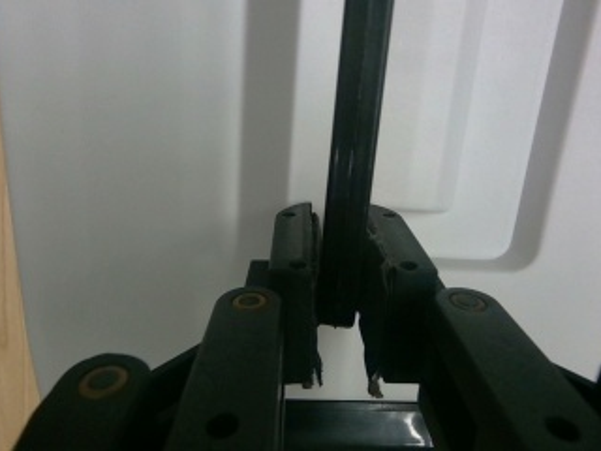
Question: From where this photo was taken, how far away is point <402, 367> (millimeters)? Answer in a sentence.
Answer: I'd say 80 mm.

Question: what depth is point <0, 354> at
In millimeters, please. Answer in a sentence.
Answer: Point <0, 354> sits about 269 mm away.

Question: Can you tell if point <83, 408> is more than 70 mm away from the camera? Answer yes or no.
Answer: No

